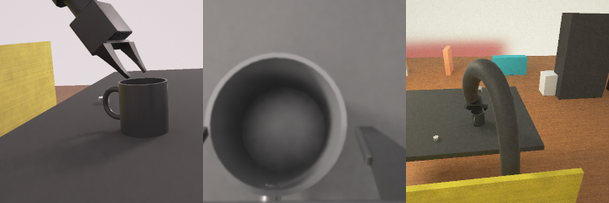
viewer distance to the mug @ (275, 125): 20 centimetres
far object the spot at pixel (244, 12) vs the spot at pixel (271, 78): The spot at pixel (244, 12)
the spot at pixel (271, 78) ↔ the mug @ (275, 125) distance: 5 centimetres
